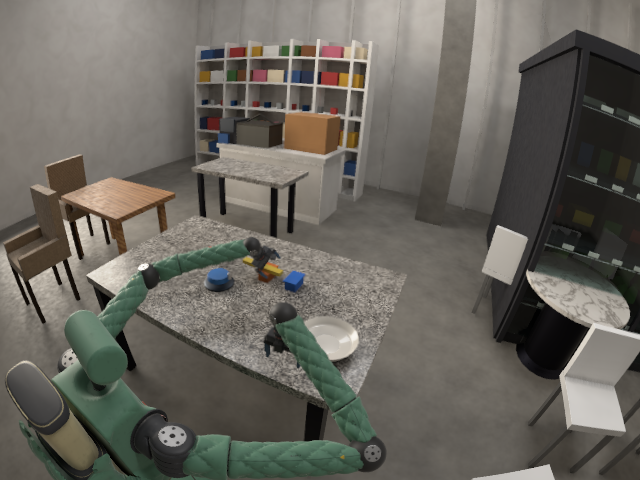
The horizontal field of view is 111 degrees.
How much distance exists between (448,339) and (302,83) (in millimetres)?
4128

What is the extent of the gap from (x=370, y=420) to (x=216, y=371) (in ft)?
3.487

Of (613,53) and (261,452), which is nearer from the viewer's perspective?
(261,452)

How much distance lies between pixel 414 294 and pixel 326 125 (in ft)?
7.254

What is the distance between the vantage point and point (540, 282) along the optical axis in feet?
6.522

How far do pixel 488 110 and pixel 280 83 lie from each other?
11.027 feet

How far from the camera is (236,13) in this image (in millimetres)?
5497

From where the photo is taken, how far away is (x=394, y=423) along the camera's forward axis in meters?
1.786

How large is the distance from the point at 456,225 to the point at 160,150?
232.00 inches

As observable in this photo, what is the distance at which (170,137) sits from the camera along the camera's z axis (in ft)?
21.093

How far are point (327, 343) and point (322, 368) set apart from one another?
0.434 m

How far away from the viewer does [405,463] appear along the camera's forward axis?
153.1 cm

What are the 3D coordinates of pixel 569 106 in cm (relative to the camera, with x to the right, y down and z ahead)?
(163.9, -87.7, 161.6)

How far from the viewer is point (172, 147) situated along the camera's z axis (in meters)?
6.573

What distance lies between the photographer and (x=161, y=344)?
2.192 meters

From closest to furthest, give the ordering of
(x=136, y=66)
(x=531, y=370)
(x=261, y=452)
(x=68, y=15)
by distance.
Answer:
1. (x=261, y=452)
2. (x=531, y=370)
3. (x=68, y=15)
4. (x=136, y=66)

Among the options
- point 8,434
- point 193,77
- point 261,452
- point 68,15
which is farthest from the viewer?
point 193,77

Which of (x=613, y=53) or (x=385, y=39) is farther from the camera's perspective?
(x=385, y=39)

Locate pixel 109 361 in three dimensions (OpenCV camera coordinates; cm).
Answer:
(-49.6, 28.6, 63.4)

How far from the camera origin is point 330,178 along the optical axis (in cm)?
421.3

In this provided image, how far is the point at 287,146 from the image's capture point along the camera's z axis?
4145 millimetres

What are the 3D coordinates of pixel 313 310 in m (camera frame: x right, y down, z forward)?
(-0.031, 0.333, 1.540)

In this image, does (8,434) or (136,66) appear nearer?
(8,434)
